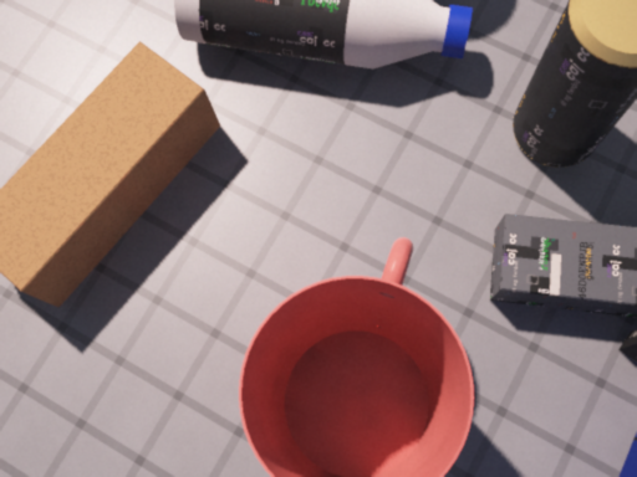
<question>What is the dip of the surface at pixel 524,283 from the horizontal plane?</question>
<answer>1 deg</answer>
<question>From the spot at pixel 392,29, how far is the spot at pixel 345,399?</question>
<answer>21.4 cm</answer>
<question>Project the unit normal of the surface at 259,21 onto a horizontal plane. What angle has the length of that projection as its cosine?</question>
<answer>38 deg</answer>
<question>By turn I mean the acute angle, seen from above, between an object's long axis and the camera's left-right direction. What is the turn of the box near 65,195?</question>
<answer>51 deg</answer>
